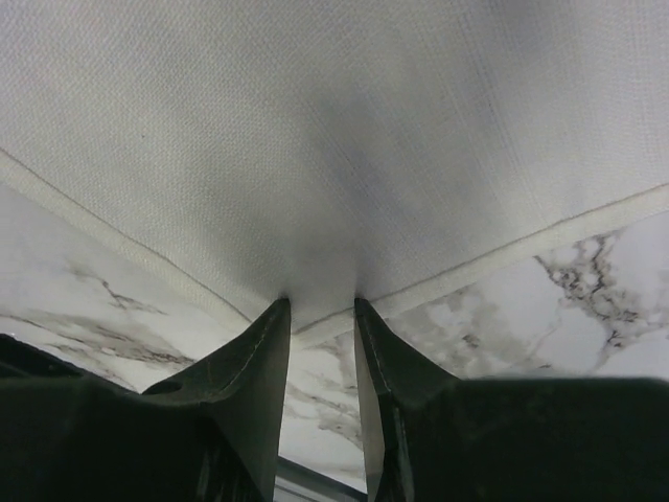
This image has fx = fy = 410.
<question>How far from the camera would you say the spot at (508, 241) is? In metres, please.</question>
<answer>0.127 metres</answer>
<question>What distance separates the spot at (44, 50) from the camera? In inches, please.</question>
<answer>3.4 inches</answer>
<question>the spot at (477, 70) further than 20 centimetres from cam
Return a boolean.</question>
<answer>False</answer>
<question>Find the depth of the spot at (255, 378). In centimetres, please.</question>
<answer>8.5 centimetres</answer>
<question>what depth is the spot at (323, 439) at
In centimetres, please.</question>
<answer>24.7 centimetres</answer>
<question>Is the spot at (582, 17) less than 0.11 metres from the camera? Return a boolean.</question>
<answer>True</answer>
